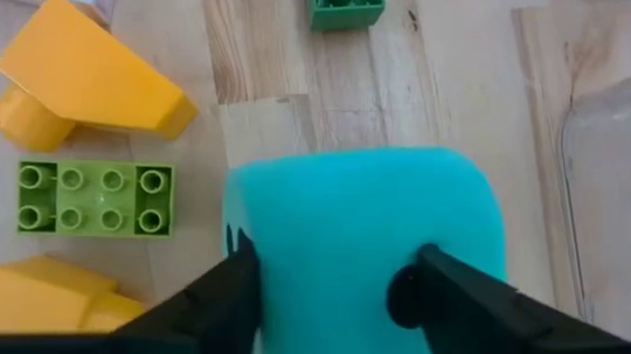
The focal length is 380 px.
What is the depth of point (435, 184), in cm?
10.3
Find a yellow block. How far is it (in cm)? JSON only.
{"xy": [70, 64], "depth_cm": 14.6}
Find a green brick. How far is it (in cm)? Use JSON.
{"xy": [85, 198], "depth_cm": 15.6}
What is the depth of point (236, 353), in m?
0.078
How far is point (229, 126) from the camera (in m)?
0.182
